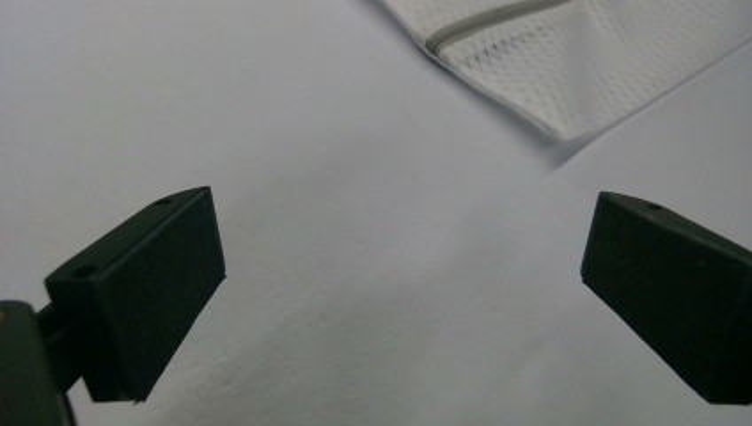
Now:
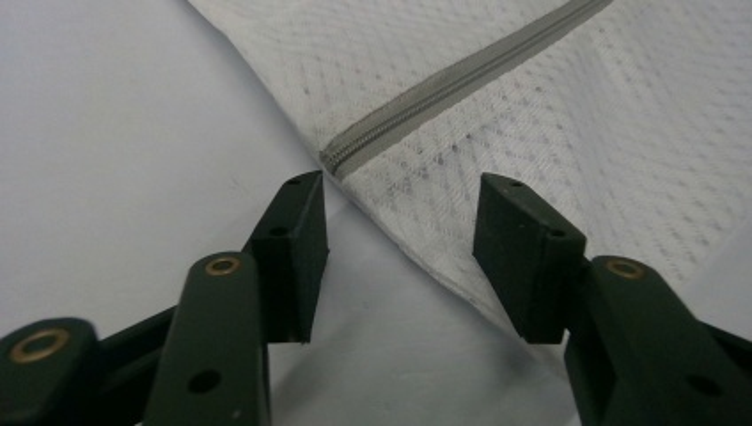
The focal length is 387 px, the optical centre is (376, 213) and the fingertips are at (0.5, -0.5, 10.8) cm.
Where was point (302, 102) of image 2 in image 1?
[415, 17]
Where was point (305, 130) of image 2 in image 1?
[417, 29]
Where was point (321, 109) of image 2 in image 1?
[427, 19]
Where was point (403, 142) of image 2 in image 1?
[480, 33]
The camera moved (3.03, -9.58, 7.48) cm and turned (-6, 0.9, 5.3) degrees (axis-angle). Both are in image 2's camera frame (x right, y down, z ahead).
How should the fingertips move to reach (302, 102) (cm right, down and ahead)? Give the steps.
In image 1: (415, 17)
Lens distortion: small
With the camera's turn undone = (415, 17) rotated by (6, -0.9, -5.3) degrees = (390, -39)
Disparity in y = -39 - 102 = -141 px
Pixels from centre = -39 - 213 = -252 px
Depth = (focal length * move down - pixels from centre * move ahead) / disparity = (387 * (-9.58) - (-252) * 7.48) / (-141) = (-3707.46 - (-1884.96)) / (-141) = -1822.5 / (-141) = 12.9 cm
Right of the camera = (x - centre x) * depth / focal length = (302 - 376) * 12.9 / 387 = -2.5 cm
Down from the camera = (y - centre y) * depth / focal length = (102 - 213) * 12.9 / 387 = -3.7 cm
Offset = (right, down, depth) - fingertips = (-2.5, -3.7, 12.9) - (0.5, -0.5, 10.8) = (-3.0, -3.2, 2.1) cm
Would the fingertips close on that exact spot? no
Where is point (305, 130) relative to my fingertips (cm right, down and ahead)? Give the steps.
In image 1: (417, 29)
Lens distortion: small
With the camera's turn undone = (417, 29) rotated by (6, -0.9, -5.3) degrees = (393, -26)
Disparity in y = -26 - 130 = -156 px
Pixels from centre = -26 - 213 = -239 px
Depth = (focal length * move down - pixels from centre * move ahead) / disparity = (387 * (-9.58) - (-239) * 7.48) / (-156) = (-3707.46 - (-1787.72)) / (-156) = -1919.74 / (-156) = 12.3 cm
Right of the camera = (x - centre x) * depth / focal length = (305 - 376) * 12.3 / 387 = -2.3 cm
Down from the camera = (y - centre y) * depth / focal length = (130 - 213) * 12.3 / 387 = -2.6 cm
Offset = (right, down, depth) - fingertips = (-2.3, -2.6, 12.3) - (0.5, -0.5, 10.8) = (-2.8, -2.1, 1.5) cm
Would the fingertips close on that exact spot? no
